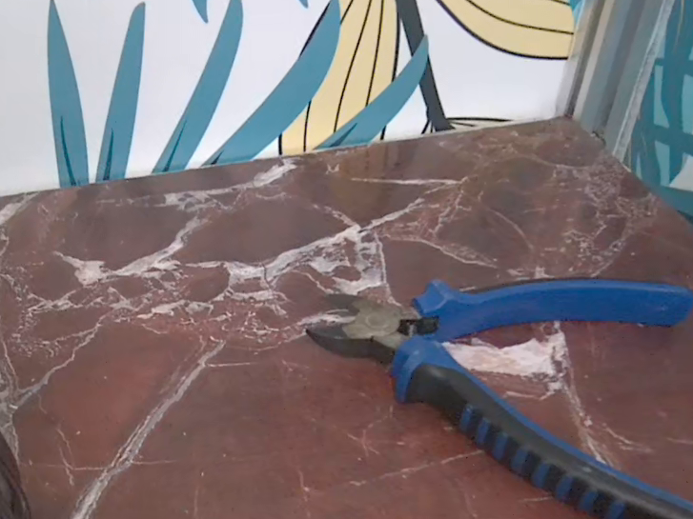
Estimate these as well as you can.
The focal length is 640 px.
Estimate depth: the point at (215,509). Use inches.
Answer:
8.8 in
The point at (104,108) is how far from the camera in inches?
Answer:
17.0 in
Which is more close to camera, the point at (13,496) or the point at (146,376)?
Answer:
the point at (13,496)
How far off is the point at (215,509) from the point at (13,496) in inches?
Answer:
2.9 in
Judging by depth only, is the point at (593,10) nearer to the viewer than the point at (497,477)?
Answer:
no
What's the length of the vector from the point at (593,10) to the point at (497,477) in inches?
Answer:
12.9 in
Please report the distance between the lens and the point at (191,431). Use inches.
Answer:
9.9 in
